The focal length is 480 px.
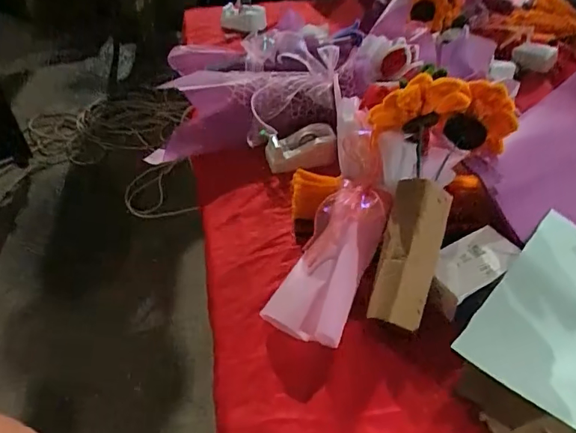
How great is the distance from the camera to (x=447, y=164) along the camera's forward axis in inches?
21.36

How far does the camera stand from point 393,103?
49.4cm

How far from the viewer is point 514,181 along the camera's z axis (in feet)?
1.883

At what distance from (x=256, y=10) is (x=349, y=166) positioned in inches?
25.23

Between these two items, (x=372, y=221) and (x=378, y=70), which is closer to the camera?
(x=372, y=221)

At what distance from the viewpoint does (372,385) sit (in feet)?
1.480

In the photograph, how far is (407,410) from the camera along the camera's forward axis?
0.436 m

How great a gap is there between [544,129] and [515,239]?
0.708ft

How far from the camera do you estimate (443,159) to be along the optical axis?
1.785ft

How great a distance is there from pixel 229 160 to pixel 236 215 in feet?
0.397

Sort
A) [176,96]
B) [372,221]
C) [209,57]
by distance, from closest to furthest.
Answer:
[372,221] < [176,96] < [209,57]

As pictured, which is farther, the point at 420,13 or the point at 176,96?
the point at 420,13

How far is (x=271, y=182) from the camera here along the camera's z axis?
2.138 ft

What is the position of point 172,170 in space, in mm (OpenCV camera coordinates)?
(-177, -70, 727)

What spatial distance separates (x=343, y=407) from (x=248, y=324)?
0.436 ft

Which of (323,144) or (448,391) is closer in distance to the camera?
(448,391)

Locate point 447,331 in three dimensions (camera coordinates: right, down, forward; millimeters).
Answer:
(155, 111, 462)

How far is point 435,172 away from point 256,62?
0.383 meters

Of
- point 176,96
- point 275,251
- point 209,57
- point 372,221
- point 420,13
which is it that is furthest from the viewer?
point 420,13

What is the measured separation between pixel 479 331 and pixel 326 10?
870 millimetres

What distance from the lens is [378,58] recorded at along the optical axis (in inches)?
27.42

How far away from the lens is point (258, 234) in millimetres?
605

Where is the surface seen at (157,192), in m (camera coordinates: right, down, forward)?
(-0.212, -0.040, 0.774)
